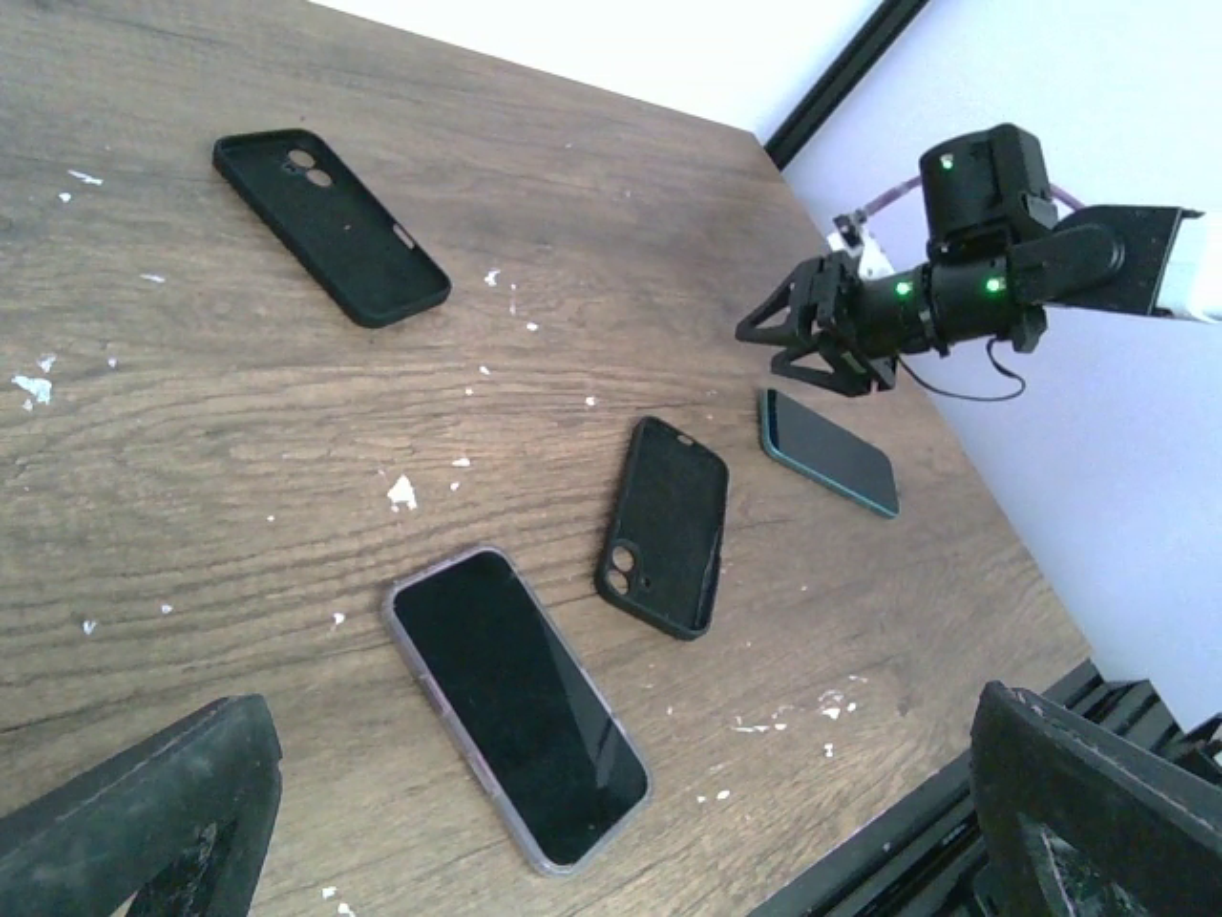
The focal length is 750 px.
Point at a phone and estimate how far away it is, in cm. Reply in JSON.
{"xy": [512, 705], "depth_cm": 35.0}
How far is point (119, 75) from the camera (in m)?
0.440
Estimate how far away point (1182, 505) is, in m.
0.686
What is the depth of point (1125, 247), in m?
0.407
